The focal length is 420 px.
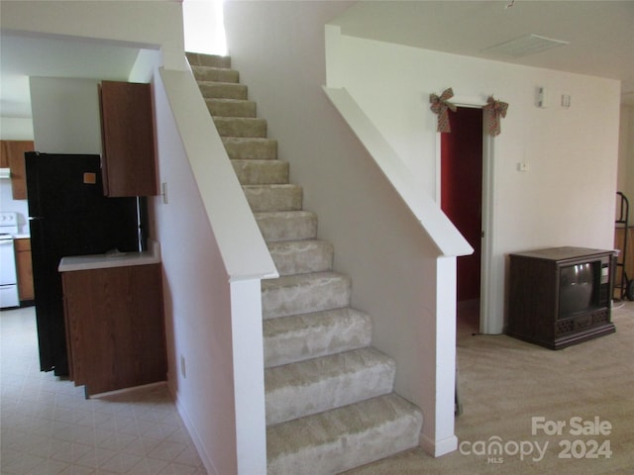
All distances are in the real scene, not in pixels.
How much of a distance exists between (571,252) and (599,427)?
185 centimetres

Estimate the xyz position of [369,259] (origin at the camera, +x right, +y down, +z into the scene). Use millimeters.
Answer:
(297, 127, 2428)

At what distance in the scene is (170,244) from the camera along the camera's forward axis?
102 inches

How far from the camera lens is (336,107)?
8.21ft

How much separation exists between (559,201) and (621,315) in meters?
1.45

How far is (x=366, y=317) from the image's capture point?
2.41 m

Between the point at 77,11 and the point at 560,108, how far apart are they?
4007mm

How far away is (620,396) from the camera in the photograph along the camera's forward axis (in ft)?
8.84

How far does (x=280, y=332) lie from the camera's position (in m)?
2.19

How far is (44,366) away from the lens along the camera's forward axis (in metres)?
3.21

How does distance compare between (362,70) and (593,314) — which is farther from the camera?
(593,314)

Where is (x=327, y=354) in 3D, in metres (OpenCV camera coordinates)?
(0.06, 0.65, 2.33)

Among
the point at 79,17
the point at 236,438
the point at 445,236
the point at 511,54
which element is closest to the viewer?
the point at 236,438

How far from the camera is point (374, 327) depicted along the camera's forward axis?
7.93ft

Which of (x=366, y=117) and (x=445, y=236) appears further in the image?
(x=366, y=117)

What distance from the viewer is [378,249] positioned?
2.33 m

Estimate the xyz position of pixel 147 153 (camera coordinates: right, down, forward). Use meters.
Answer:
(-1.18, -0.58, 2.95)

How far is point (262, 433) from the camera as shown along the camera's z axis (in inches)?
65.0

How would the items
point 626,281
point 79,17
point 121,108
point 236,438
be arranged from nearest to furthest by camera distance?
point 236,438, point 79,17, point 121,108, point 626,281

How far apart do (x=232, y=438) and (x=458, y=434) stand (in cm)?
126

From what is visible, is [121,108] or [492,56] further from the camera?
[492,56]

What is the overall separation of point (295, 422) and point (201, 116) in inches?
64.0

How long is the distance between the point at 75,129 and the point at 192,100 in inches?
97.0
